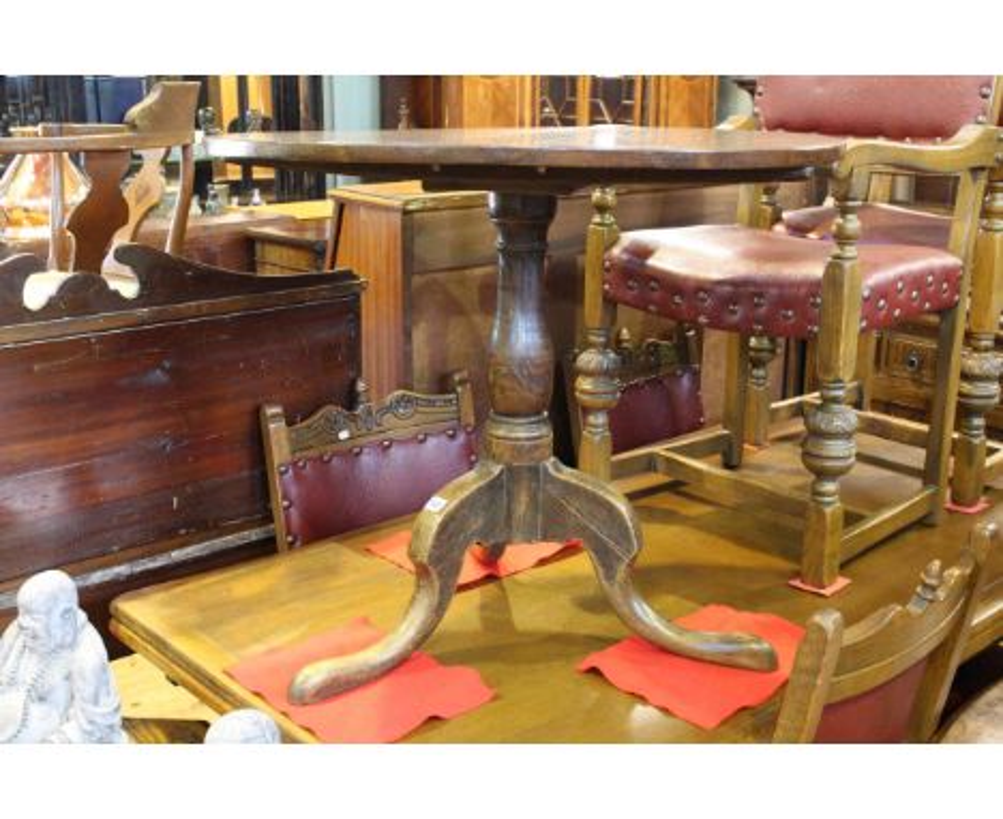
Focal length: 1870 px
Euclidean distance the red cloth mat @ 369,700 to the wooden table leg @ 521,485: 0.4 meters
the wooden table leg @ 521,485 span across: 0.6 meters
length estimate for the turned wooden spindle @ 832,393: 0.6 meters
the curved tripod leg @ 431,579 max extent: 0.4 meters
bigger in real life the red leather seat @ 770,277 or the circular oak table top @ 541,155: the circular oak table top
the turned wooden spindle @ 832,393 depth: 2.7 meters
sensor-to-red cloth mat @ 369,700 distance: 2.4 meters
